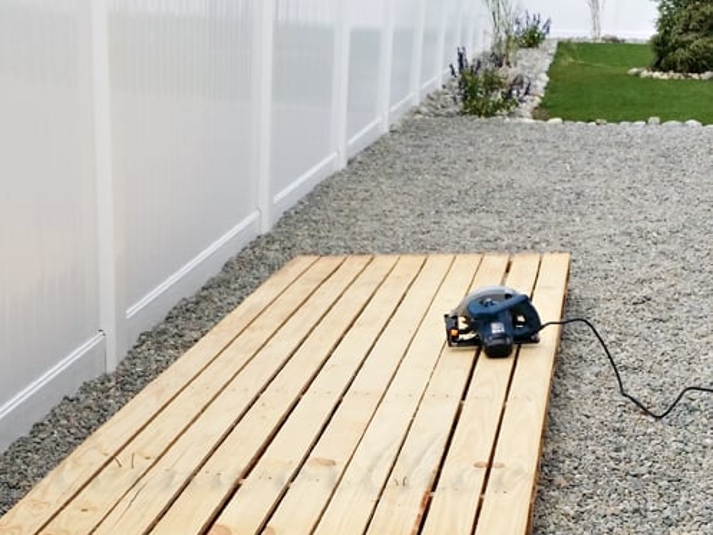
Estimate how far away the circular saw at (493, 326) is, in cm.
469.5
